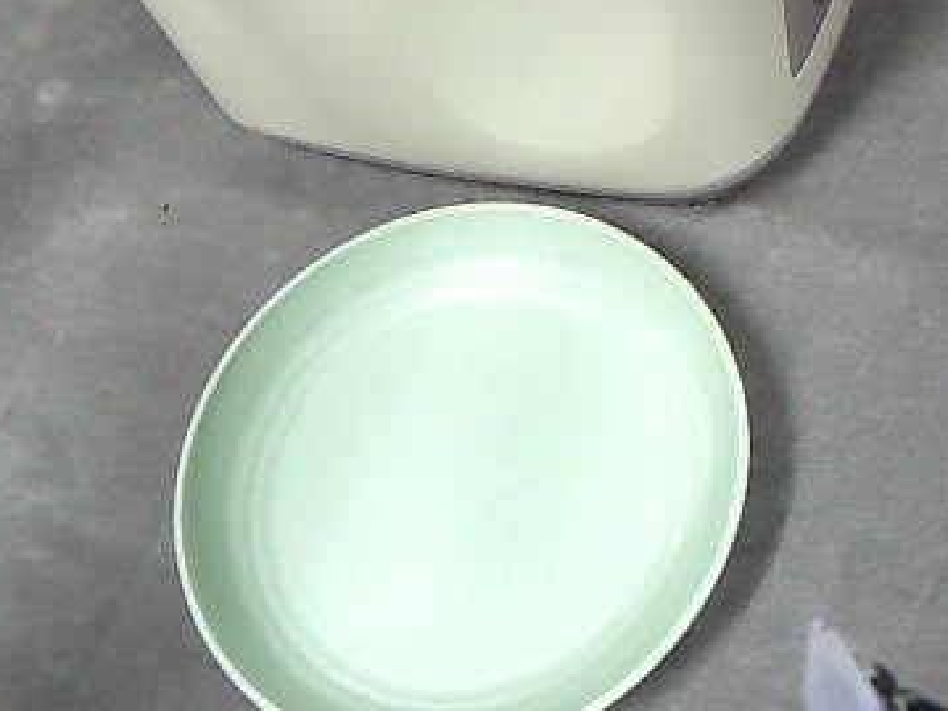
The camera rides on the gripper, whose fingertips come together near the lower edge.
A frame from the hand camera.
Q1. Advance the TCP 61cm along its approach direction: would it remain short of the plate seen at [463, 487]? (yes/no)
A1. no

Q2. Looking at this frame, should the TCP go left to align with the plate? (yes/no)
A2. no

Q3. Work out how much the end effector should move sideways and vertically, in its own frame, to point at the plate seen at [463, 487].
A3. 1.8cm to the right, 8.6cm down

